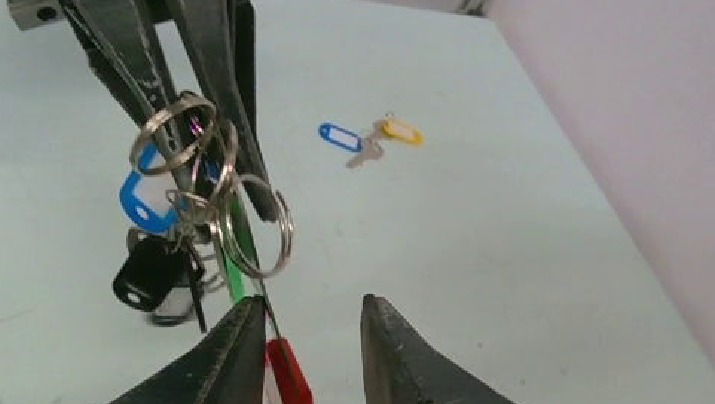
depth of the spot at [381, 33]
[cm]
roughly 80.3cm
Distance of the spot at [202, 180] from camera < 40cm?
yes
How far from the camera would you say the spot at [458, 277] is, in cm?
roughly 59.7cm
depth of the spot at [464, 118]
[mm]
roughly 759mm
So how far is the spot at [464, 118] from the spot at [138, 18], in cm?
roughly 63.5cm
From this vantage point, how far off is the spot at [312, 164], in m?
roughly 0.613m
